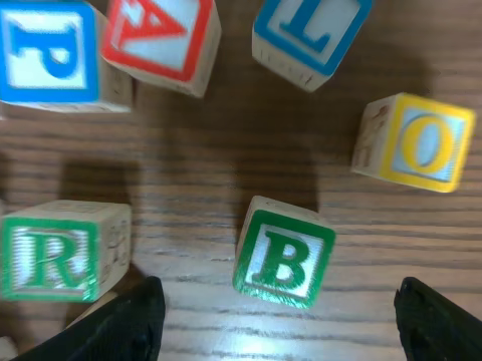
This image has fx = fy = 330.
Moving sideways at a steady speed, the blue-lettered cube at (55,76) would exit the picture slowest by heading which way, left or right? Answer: right
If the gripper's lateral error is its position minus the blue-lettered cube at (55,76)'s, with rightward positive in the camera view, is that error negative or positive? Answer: positive
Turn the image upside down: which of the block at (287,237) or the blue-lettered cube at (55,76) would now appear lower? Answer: the blue-lettered cube
